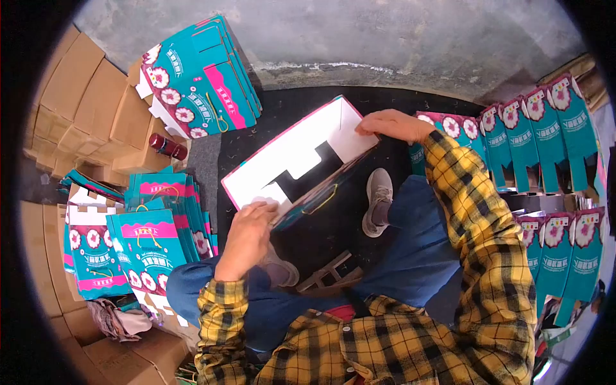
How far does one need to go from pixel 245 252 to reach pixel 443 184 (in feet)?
1.082

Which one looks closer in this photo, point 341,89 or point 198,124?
point 198,124

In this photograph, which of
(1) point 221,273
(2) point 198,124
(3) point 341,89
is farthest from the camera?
(3) point 341,89

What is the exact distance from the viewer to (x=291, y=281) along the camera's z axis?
2.094ft

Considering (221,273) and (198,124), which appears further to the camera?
(198,124)

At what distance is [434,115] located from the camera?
25.57 inches

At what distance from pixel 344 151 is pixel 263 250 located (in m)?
0.251

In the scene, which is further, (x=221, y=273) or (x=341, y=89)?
(x=341, y=89)

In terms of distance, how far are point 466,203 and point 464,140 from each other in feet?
1.991

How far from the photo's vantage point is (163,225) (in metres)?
0.482

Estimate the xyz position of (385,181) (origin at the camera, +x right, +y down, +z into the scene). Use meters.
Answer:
(0.232, -0.035, 0.704)

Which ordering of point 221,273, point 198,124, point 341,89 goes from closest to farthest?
point 221,273
point 198,124
point 341,89

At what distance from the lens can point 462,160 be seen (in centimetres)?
24.1

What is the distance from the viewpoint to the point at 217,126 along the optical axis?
0.737 m

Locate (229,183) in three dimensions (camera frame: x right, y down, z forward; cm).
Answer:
(-19.8, -1.8, 38.6)

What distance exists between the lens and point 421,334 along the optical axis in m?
0.183

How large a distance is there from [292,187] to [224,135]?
58.3cm

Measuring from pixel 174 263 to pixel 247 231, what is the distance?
0.478m

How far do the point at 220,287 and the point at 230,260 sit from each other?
0.161ft

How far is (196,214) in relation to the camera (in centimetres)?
69.1

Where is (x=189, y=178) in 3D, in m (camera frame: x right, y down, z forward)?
(-0.574, -0.057, 0.714)

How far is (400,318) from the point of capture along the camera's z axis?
0.248 m

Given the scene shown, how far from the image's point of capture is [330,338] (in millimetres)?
252
